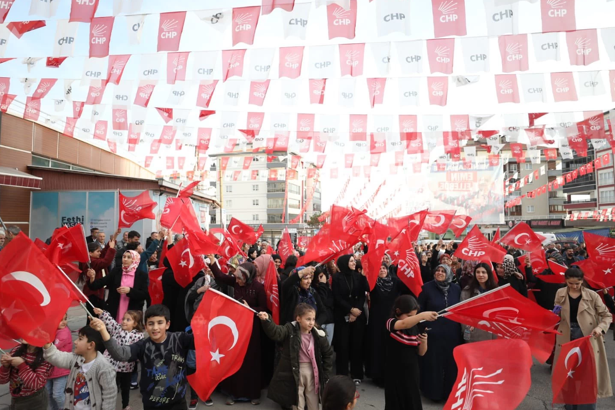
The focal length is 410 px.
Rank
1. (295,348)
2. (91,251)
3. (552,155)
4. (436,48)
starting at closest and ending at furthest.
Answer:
(295,348) < (91,251) < (436,48) < (552,155)

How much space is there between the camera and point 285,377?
13.7 feet

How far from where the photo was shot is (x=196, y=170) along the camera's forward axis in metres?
20.7

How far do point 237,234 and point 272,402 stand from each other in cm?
478

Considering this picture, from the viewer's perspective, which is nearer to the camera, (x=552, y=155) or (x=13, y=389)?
(x=13, y=389)

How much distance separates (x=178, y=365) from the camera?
345cm

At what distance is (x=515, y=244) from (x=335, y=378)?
290 inches

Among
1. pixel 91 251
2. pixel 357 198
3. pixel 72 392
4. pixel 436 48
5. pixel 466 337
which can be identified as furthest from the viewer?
pixel 357 198

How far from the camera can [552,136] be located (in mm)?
13846

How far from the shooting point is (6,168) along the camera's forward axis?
535 inches

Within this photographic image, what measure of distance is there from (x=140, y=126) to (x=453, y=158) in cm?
1217

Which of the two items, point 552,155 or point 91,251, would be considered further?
point 552,155

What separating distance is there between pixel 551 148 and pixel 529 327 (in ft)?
52.5

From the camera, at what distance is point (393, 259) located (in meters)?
8.54

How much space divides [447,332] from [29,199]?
15891 millimetres

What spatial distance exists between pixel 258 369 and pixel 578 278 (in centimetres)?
420

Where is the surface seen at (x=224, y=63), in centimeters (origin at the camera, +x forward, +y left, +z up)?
(920, 185, 315)

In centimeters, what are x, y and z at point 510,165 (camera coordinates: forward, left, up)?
(6555, -3209, 626)

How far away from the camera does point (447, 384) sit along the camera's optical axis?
5352mm

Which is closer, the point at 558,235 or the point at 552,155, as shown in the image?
the point at 552,155

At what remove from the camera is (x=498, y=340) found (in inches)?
119

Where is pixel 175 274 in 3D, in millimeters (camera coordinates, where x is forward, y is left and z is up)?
(6043, 1930, -1018)

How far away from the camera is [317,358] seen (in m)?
4.21
